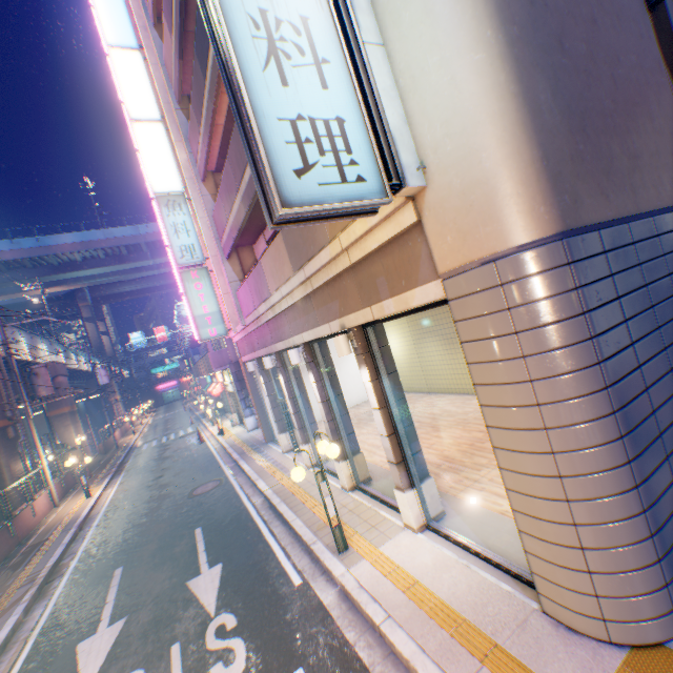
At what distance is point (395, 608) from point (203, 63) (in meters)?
13.2

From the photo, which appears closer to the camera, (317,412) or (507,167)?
(507,167)

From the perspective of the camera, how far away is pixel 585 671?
11.7ft

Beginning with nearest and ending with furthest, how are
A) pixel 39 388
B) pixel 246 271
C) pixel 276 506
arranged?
1. pixel 276 506
2. pixel 246 271
3. pixel 39 388

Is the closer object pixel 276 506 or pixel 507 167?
pixel 507 167

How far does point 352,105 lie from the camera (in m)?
3.68

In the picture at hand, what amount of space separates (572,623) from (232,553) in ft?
23.5

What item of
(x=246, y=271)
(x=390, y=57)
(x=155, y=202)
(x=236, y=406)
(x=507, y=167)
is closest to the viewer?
(x=507, y=167)

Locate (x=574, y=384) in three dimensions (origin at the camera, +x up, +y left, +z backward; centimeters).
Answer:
(-51, -253, -358)

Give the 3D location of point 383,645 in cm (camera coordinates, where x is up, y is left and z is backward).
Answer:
(-437, -66, -476)

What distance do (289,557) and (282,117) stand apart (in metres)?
8.18

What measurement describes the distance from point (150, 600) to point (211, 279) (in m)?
12.0

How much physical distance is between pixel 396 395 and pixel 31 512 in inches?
698

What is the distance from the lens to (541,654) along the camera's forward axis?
3861 millimetres

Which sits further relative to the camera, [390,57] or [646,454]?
[390,57]

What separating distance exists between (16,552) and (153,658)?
434 inches

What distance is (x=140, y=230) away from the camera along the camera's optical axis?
47.4 meters

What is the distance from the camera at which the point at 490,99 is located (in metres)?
3.57

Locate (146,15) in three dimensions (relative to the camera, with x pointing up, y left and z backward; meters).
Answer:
(12.44, 7.35, -13.03)

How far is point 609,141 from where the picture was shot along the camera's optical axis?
4355 mm

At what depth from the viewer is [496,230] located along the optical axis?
3.66 m

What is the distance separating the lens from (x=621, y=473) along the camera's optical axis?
11.8 ft
